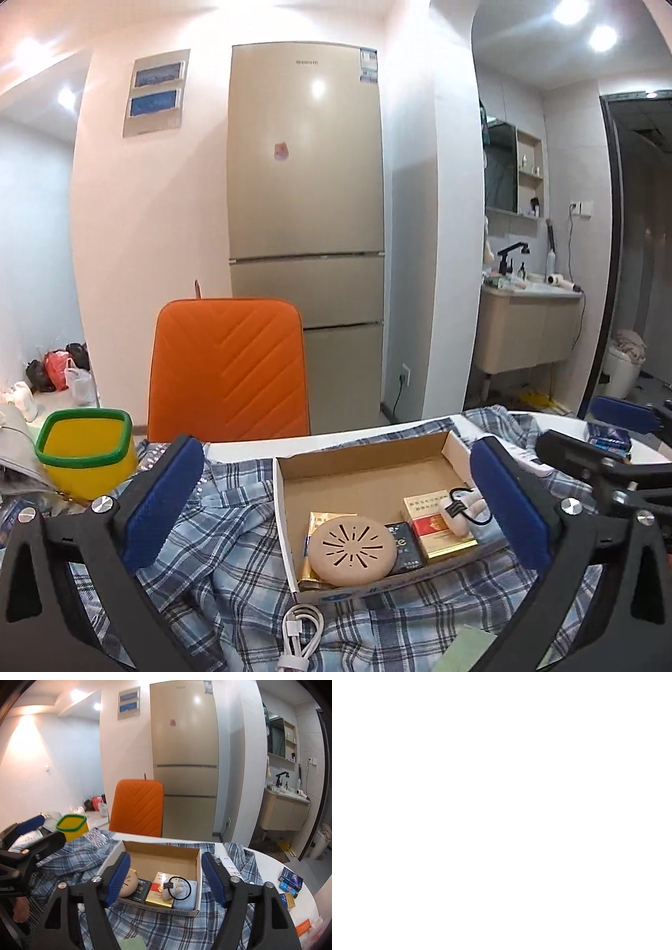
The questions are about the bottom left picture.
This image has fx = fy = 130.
What's the depth to the point at x=152, y=855?
~37.4 cm

Which sits further from the lens, the light blue pack at x=185, y=904 or the open cardboard box at x=166, y=856?
The open cardboard box

The blue plaid shirt at x=72, y=863 or the point at x=230, y=828, which one's closer?
The blue plaid shirt at x=72, y=863

Give me the depth of the black pack at x=141, y=888.
~24.9 cm

